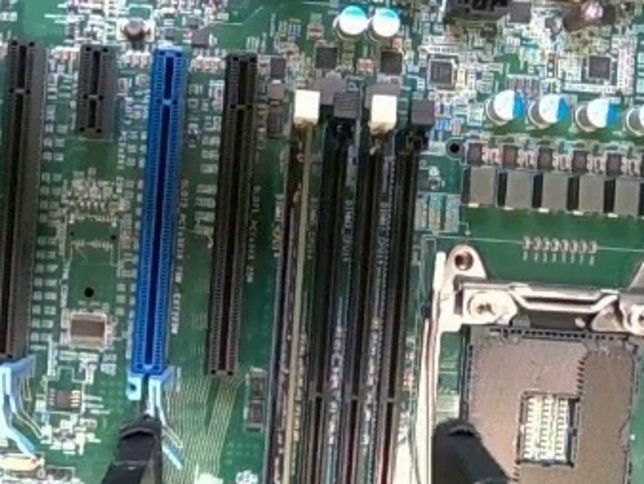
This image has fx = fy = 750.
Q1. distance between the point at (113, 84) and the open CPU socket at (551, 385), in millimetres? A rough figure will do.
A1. That's roughly 154 millimetres.

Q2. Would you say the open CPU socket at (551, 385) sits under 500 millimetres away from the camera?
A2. yep

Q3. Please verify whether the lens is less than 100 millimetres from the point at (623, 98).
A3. nope

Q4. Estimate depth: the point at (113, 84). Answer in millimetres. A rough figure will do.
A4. That's 208 millimetres.

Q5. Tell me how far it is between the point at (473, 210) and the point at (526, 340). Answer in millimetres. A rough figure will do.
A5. approx 41 millimetres

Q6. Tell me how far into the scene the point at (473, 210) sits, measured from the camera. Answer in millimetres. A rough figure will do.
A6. Approximately 225 millimetres.

